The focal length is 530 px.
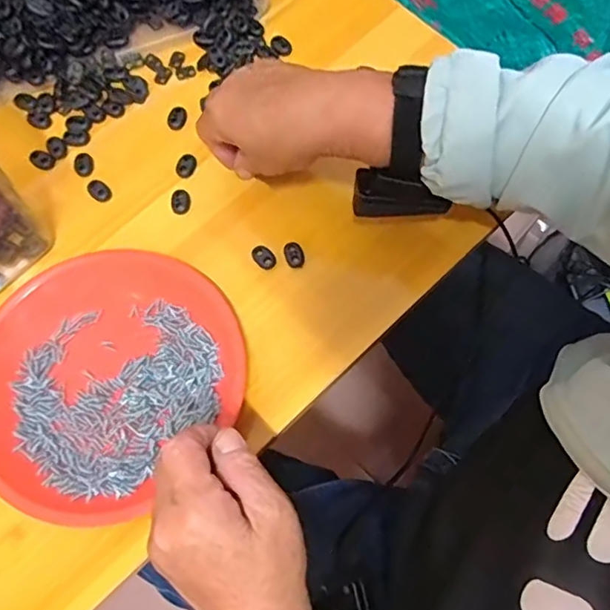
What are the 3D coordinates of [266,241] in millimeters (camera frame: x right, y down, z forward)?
(-31, -52, 454)

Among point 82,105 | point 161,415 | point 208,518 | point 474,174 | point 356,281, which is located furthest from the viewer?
point 82,105

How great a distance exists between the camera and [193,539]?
0.26 m

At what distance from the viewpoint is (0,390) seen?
0.40 m

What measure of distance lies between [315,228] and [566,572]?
0.32 m

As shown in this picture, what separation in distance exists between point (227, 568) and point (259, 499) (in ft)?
0.12

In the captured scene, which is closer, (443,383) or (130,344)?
(130,344)

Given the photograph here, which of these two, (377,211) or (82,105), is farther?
(82,105)

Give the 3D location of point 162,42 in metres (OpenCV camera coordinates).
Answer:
(-0.128, -0.238, 0.520)

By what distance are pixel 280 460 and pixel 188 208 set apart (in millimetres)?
251

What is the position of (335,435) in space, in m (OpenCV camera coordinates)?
(0.052, 0.219, 0.869)

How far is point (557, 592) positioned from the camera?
203 millimetres

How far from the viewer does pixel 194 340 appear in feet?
1.34

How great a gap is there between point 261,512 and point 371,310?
0.654ft

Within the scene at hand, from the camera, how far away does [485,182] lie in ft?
1.10

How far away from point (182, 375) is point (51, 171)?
0.719 feet

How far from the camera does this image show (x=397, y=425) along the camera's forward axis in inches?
34.65

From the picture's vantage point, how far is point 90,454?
391 millimetres

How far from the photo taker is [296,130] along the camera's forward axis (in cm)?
36.8

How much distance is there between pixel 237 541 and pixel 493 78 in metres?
0.30

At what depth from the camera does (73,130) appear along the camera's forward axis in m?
0.50

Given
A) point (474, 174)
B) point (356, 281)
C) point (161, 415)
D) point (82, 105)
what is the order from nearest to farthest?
point (474, 174), point (161, 415), point (356, 281), point (82, 105)

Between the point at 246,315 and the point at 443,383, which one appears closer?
the point at 246,315
